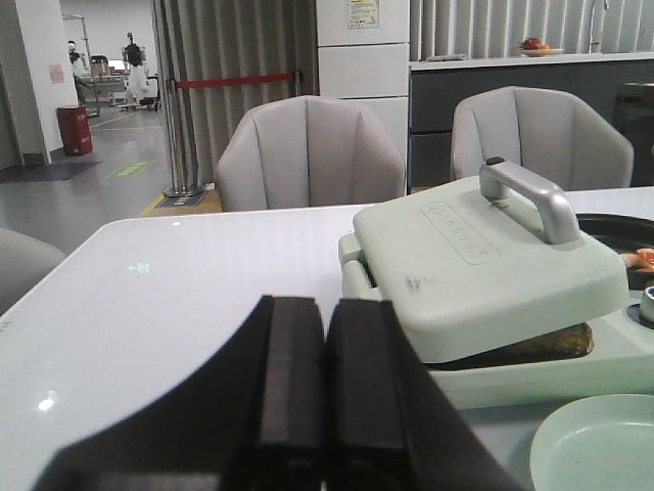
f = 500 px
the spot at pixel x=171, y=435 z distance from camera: 0.065 m
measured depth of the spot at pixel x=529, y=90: 1.418 m
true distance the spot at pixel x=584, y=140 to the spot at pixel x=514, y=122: 0.183 m
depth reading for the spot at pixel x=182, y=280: 0.649 m
